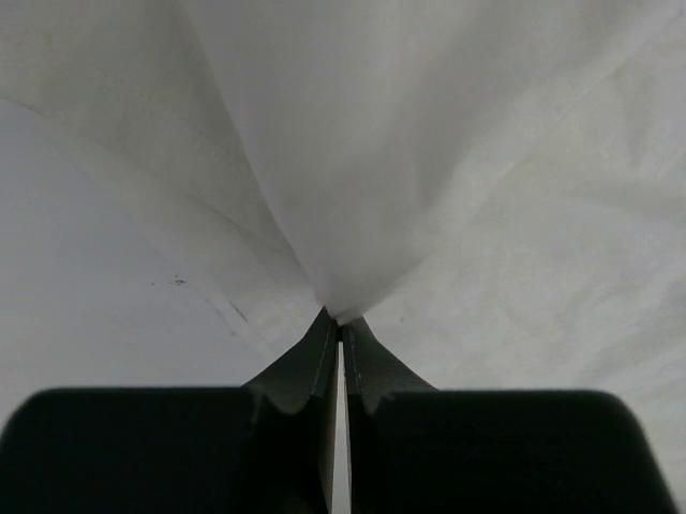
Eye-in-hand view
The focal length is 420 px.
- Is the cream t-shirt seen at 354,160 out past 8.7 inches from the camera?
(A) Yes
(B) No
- B
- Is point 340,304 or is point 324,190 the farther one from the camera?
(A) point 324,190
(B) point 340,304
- B
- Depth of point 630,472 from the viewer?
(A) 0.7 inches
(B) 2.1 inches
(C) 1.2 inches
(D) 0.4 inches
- C
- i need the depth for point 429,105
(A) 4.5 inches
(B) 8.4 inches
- A
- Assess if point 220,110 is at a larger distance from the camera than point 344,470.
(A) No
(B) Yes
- B
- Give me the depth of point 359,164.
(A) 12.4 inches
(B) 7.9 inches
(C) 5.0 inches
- C
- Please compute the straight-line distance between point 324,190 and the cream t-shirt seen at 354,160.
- 0.6 inches
